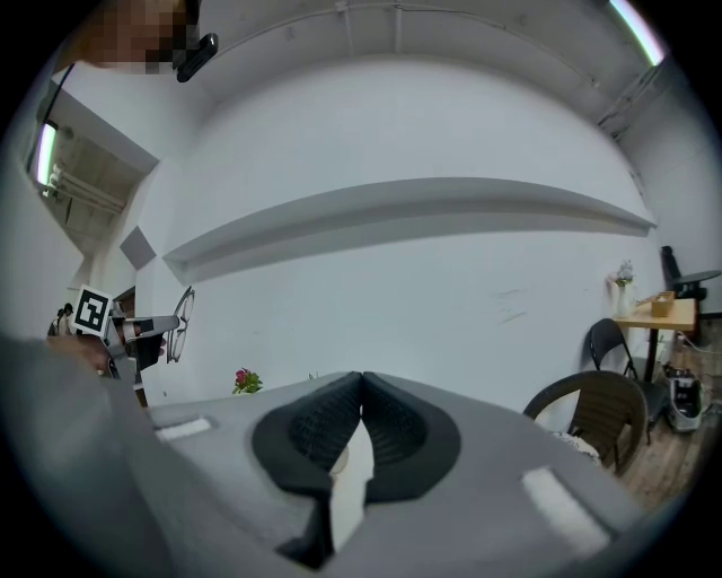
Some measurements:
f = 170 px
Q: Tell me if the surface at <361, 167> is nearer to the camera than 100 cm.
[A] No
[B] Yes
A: [B]
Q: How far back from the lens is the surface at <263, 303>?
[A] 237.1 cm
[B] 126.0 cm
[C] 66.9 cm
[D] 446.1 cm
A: [C]
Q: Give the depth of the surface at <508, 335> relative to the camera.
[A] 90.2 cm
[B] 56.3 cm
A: [B]
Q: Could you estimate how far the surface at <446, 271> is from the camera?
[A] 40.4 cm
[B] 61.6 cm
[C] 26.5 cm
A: [B]
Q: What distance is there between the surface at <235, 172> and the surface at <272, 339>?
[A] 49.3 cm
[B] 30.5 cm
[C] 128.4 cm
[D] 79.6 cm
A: [D]
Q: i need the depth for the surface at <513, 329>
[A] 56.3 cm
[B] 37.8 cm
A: [A]
